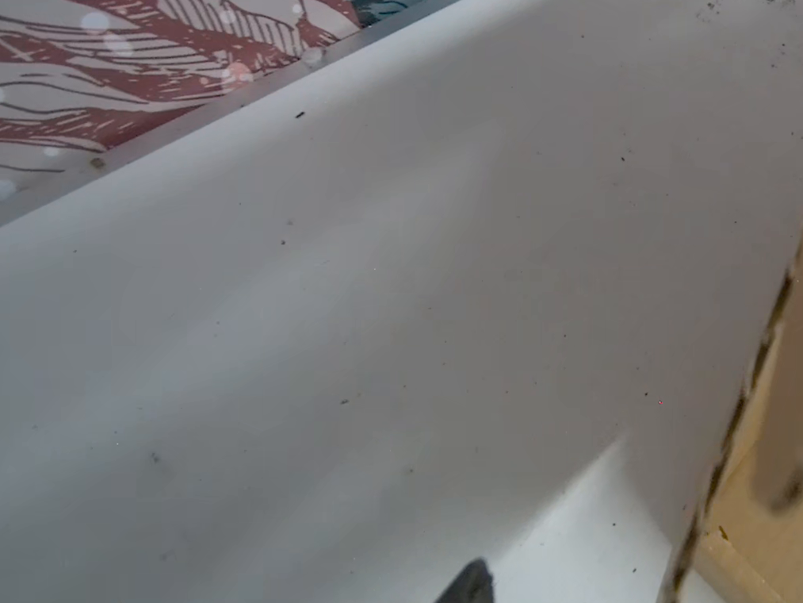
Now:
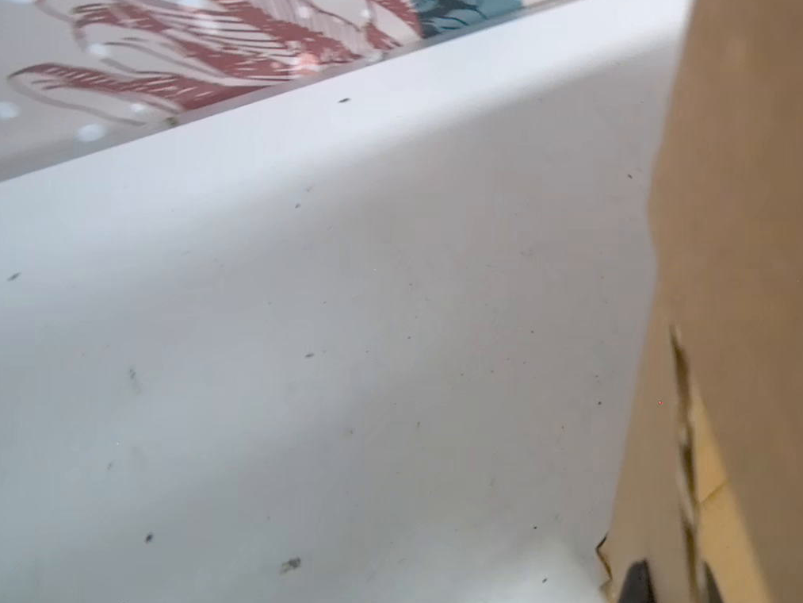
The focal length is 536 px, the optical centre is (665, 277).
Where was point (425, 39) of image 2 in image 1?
[364, 28]
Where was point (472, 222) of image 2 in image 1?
[475, 230]
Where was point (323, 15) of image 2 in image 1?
[249, 17]
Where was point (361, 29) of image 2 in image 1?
[293, 27]
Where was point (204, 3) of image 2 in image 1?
[110, 22]
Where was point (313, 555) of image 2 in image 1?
[406, 599]
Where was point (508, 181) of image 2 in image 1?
[501, 180]
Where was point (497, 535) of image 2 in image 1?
[580, 538]
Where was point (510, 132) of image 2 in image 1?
[489, 126]
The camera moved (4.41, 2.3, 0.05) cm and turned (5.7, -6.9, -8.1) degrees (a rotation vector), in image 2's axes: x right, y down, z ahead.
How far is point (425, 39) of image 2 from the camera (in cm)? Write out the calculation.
Match in image 1: (364, 28)
Lens distortion: small, but non-square pixels can throw off triangulation
Estimated depth ≈ 42.0 cm
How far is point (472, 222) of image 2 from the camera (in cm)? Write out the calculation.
Match in image 1: (475, 230)
Lens distortion: small
Corrected for the turn = (475, 230) rotated by (-5.7, 6.9, 8.1) degrees = (550, 263)
Disparity in x = 550 - 472 = 78 px
Pixels from centre = 550 - 665 = -115 px
Depth = (focal length × move right - pixels from centre × move ahead) / disparity = (536 × 4.41 - (-115) × 0.05) / 78 = (2363.76 - (-5.75)) / 78 = 2369.51 / 78 = 30.4 cm
